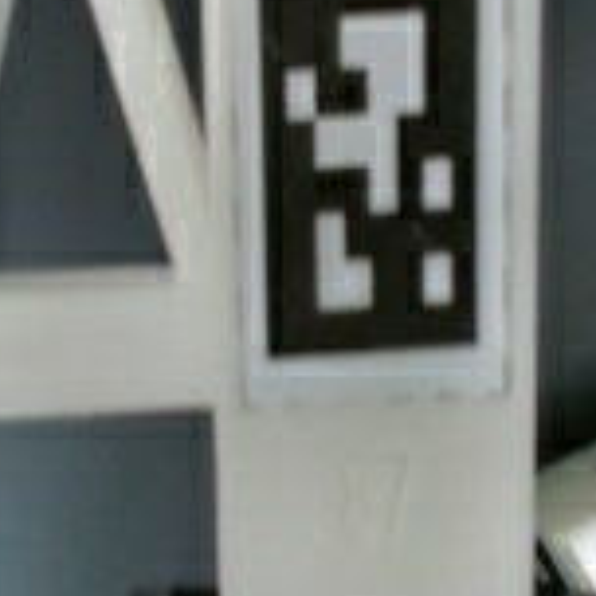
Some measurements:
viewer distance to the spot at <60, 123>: 180 millimeters
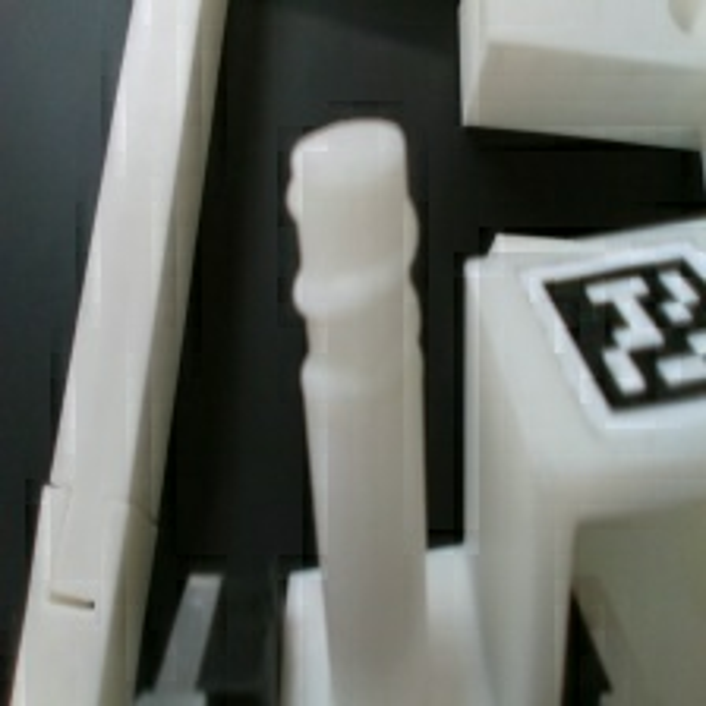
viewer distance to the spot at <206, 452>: 167 millimeters
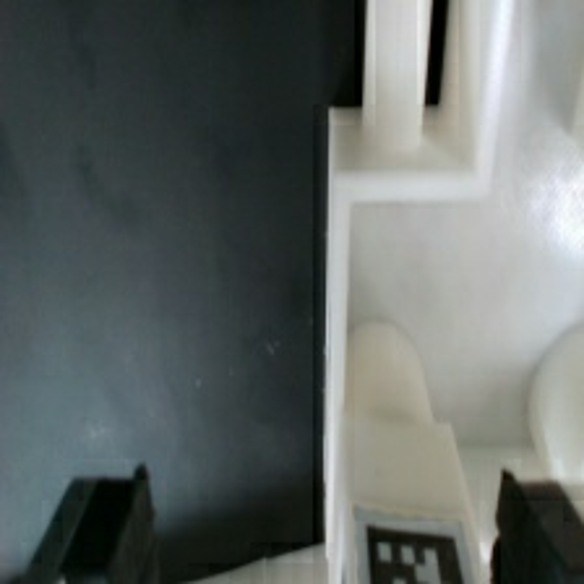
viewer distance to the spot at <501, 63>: 111 millimeters
